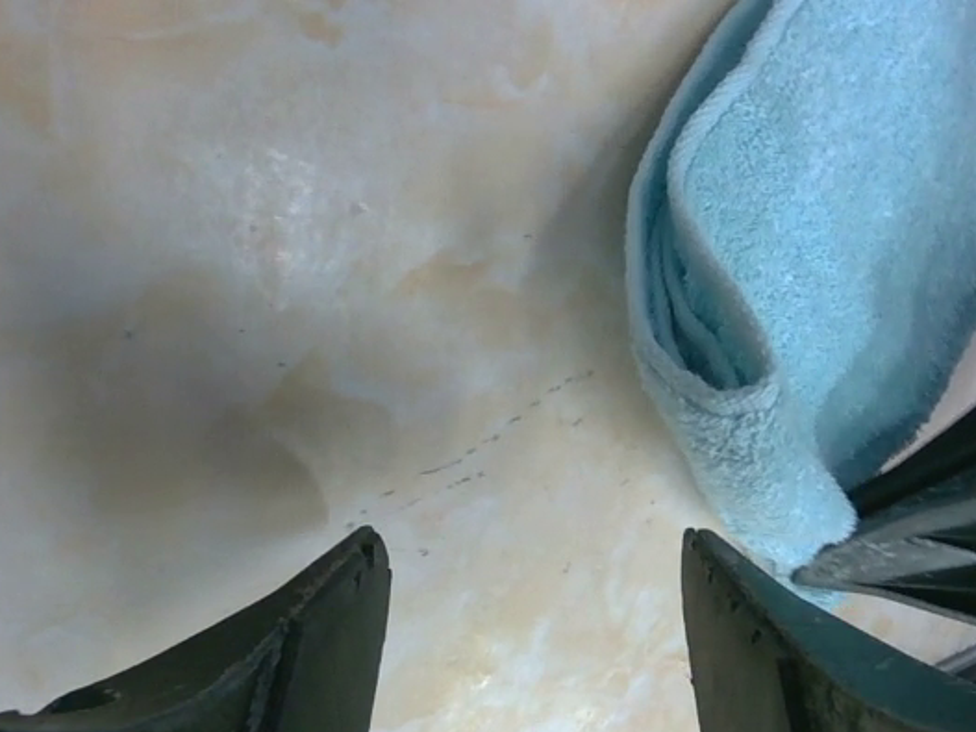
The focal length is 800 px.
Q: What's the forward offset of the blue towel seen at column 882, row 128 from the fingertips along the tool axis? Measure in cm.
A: 11.7
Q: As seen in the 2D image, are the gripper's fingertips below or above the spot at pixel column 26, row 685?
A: Above
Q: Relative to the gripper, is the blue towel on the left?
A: No
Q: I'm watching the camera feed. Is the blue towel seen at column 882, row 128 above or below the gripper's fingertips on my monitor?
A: Above
